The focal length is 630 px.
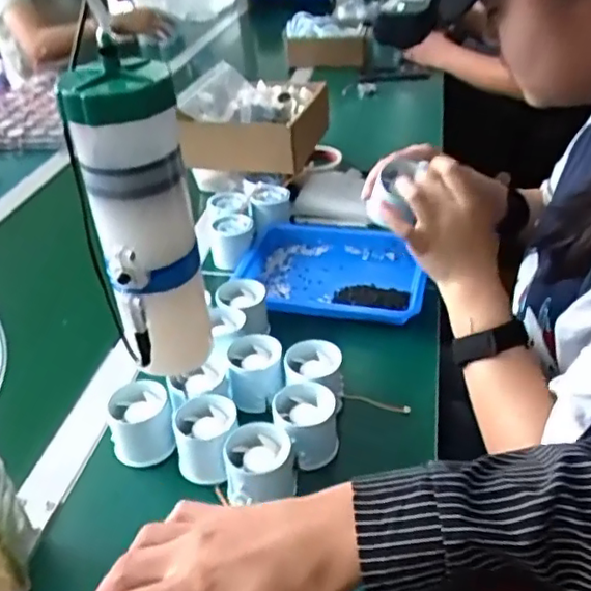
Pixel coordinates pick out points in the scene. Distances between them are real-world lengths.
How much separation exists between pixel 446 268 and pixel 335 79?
124.0cm

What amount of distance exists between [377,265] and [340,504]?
46.0 cm

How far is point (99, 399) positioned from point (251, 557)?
258 millimetres

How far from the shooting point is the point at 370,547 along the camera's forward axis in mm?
353

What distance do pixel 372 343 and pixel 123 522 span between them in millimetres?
303

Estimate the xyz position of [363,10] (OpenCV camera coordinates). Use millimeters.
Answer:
(210, -878, 1951)

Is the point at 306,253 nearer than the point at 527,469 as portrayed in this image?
No

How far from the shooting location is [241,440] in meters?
0.508

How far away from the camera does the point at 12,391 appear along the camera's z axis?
769 millimetres

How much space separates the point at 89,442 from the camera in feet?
1.768

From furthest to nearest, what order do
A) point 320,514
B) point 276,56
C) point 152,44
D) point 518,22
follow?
point 276,56, point 152,44, point 518,22, point 320,514

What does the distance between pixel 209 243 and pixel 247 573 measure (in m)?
0.512

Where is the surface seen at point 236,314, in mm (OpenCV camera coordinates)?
(-60, 20, 648)

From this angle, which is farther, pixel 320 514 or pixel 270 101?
pixel 270 101

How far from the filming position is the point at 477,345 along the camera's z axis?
1.800 feet

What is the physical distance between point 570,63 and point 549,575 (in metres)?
0.364

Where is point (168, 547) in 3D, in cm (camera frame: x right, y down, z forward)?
(-7.6, 15.2, 38.0)

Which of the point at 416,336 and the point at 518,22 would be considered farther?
the point at 416,336

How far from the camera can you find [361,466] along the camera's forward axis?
0.599 meters

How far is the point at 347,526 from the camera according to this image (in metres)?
0.360

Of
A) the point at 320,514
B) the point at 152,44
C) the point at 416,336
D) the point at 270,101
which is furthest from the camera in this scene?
the point at 152,44

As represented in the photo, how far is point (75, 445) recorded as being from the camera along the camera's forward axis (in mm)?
542

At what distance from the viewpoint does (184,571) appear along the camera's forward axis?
0.355 meters
